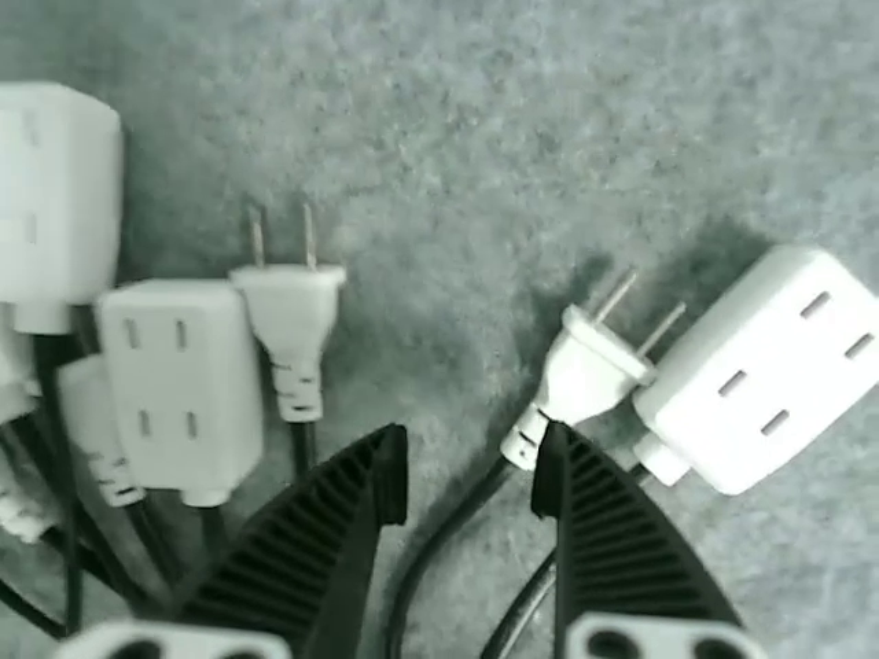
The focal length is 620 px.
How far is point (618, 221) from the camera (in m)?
0.14
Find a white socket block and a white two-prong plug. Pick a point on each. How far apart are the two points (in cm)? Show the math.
White socket block: pixel (179, 342), depth: about 13.7 cm
White two-prong plug: pixel (291, 298), depth: about 14.4 cm
Offset in the image plane: about 2.5 cm
Depth offset = 14.4 - 13.7 = 0.7 cm
Distance = sqrt(offset in the image plane^2 + depth offset^2) = sqrt(2.5^2 + 0.7^2) = 2.6 cm
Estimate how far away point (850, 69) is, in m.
0.13
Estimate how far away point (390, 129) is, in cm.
14.5
